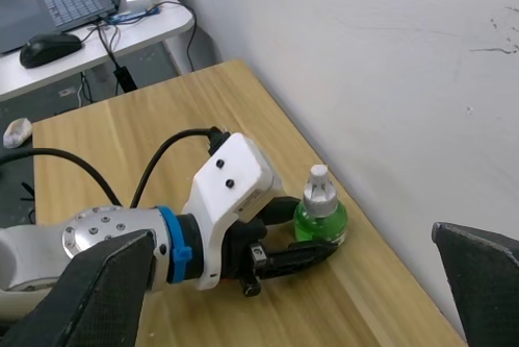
Teleop here, how wide is the white cap so I can set the jaws?
A: 46 millimeters B: 6 millimeters C: 12 millimeters D: 24 millimeters
Answer:
D
